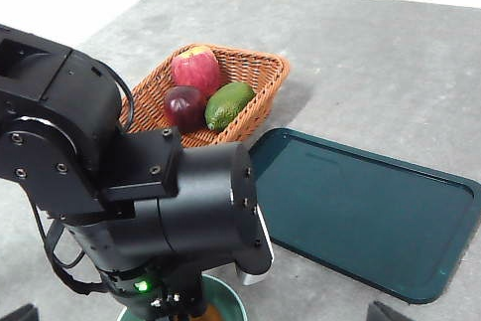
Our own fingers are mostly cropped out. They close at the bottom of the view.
Prompt: How far must I translate sideways so my jaws align with the tray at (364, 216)? Roughly is fine.
Response: Just about 7 inches right.

Prompt: Along the approach direction, how far is the tray past the fingertips? Roughly is fine.
Response: I'd say 13 inches.

